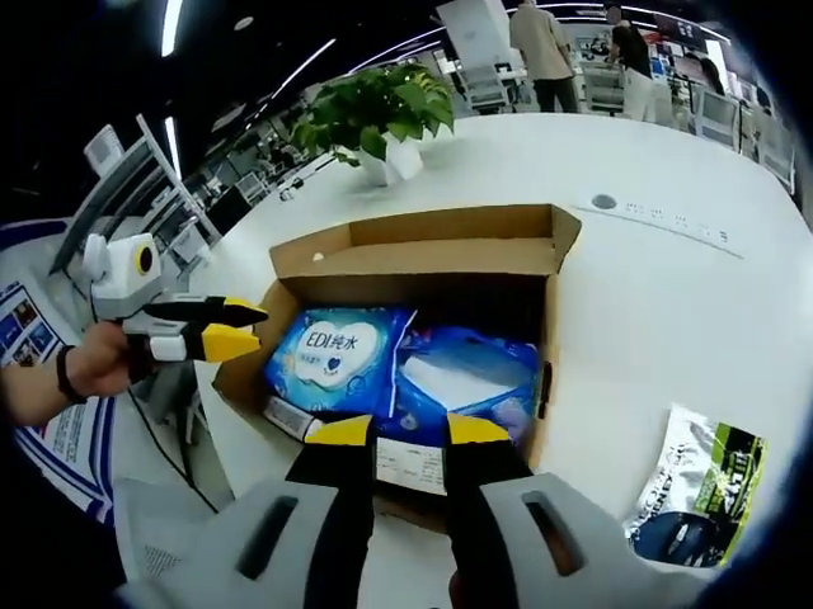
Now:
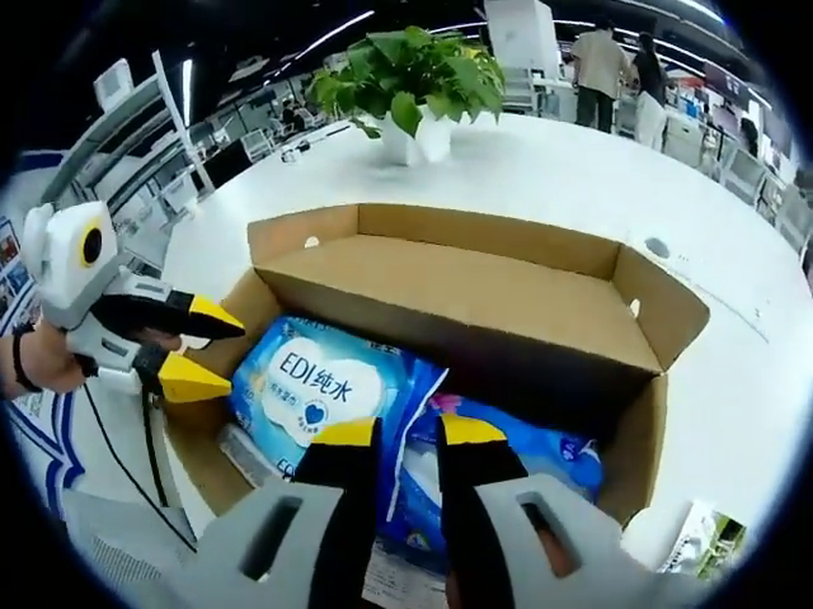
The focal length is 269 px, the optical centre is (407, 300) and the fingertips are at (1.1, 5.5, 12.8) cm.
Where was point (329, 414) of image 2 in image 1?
[344, 359]
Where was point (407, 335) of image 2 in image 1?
[389, 296]
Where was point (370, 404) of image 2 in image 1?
[370, 344]
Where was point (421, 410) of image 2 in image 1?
[404, 335]
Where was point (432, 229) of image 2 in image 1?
[409, 229]
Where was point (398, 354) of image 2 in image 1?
[385, 310]
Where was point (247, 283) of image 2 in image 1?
[274, 292]
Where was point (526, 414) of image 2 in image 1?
[479, 327]
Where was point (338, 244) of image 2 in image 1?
[338, 254]
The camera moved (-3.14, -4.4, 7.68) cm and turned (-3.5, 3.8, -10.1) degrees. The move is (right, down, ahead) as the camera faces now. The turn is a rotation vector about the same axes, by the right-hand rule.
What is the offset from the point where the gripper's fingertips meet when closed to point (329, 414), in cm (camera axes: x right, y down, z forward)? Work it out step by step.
Same point in image 1: (344, 359)
Lens distortion: too large to triangulate
Depth by eye ≈ 15.3 cm
Right of the camera ≈ -4.9 cm
Down from the camera ≈ 7.1 cm
Offset = (right, down, depth) - fingertips = (-4.9, 7.1, 15.3) - (1.1, 5.5, 12.8) = (-6.0, 1.6, 2.5) cm
Between the fingers? no
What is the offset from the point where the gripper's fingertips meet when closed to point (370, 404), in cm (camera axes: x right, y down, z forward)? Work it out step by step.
Same point in image 1: (370, 344)
Lens distortion: small
Corrected for the turn = (370, 344) rotated by (3.5, -3.8, 10.1) degrees = (346, 319)
Disparity in y = 319 - 404 = -85 px
Pixels from centre = 319 - 300 = 19 px
Depth = (focal length * move down - pixels from centre * move ahead) / disparity = (269 * (-4.4) - 19 * 7.68) / (-85) = (-1183.6 - 145.92) / (-85) = -1329.52 / (-85) = 15.6 cm
Right of the camera ≈ -2.3 cm
Down from the camera ≈ 6.4 cm
Offset = (right, down, depth) - fingertips = (-2.3, 6.4, 15.6) - (1.1, 5.5, 12.8) = (-3.4, 0.9, 2.8) cm
Between the fingers? no
